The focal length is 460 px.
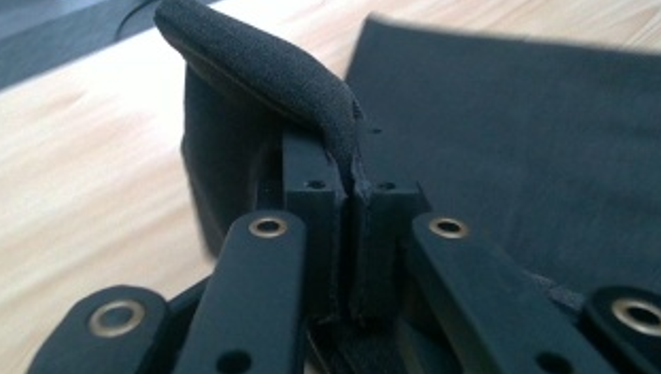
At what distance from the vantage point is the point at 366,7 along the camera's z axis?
37.3cm

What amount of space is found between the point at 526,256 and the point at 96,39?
145.6 centimetres

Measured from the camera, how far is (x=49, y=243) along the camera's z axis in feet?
0.819

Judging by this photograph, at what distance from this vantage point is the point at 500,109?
0.304 meters

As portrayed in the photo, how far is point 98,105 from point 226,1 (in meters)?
0.143

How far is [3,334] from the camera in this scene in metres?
0.222

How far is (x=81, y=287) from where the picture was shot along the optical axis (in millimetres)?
235

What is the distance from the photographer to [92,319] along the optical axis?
0.059 m

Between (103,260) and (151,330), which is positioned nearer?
(151,330)

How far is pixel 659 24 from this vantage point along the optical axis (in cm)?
35.9

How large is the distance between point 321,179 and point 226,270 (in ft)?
0.094

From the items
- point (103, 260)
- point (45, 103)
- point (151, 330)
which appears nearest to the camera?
point (151, 330)

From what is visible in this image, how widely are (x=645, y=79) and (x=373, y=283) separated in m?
0.320

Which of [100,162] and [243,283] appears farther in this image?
[100,162]

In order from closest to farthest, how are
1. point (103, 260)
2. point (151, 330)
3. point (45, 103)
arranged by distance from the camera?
1. point (151, 330)
2. point (103, 260)
3. point (45, 103)

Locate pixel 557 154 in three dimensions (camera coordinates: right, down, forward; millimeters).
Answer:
(136, -20, 285)

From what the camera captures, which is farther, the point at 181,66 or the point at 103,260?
the point at 181,66

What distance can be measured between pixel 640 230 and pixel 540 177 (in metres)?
0.055

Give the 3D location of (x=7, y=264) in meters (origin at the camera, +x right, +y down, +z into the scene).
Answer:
(-0.177, 0.043, 0.242)

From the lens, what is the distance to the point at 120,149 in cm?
28.7

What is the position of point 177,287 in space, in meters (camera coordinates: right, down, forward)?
(-0.079, 0.052, 0.236)

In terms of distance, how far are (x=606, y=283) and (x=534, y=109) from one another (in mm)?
118

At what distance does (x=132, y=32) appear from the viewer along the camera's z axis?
53.62 inches
